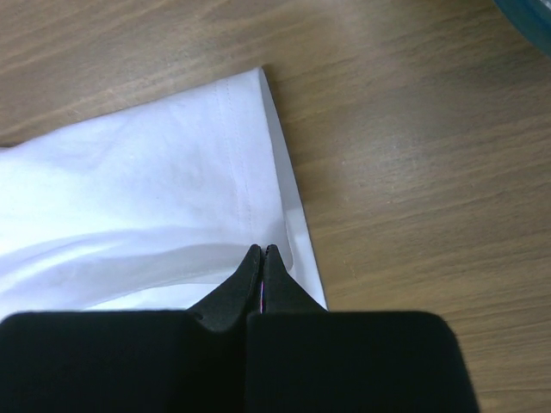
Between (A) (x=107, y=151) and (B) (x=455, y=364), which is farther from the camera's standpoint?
(A) (x=107, y=151)

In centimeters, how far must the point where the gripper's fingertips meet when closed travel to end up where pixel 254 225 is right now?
3.5

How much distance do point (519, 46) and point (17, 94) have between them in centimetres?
24.2

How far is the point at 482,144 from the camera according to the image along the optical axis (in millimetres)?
164

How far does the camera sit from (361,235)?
19.1 centimetres

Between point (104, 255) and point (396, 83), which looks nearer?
point (396, 83)

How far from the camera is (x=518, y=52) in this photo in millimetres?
147

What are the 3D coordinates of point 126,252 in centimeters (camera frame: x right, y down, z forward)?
(-8.9, 2.6, 19.8)

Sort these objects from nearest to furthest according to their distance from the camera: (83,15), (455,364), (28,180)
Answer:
1. (455,364)
2. (83,15)
3. (28,180)

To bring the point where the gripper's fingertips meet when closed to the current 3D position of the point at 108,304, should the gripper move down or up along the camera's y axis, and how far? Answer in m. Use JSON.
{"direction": "down", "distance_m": 0.042}

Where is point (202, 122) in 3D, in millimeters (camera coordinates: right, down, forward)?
(-37, -42, 165)

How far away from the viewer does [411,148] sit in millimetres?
168

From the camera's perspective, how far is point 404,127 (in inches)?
6.47

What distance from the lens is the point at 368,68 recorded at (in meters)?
0.155

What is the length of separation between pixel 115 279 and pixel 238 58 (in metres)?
0.148

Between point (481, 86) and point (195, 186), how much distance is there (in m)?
0.146

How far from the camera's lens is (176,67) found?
0.529 ft

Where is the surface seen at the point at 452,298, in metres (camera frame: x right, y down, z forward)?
(0.106, 0.055, 0.204)

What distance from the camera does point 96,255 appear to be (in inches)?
7.89

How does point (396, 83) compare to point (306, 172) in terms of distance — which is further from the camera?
point (306, 172)

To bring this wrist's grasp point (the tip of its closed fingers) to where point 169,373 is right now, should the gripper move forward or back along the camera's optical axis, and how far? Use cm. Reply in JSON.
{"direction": "back", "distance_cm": 11.5}

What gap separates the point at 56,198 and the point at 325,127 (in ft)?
0.500

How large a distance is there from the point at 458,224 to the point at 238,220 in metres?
0.119

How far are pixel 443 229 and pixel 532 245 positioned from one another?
5.0 cm

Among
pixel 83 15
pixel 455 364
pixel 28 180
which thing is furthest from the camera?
pixel 28 180

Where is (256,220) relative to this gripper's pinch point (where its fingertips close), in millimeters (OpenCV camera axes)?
(-6, -13, 32)

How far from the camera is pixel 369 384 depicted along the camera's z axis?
3.0cm
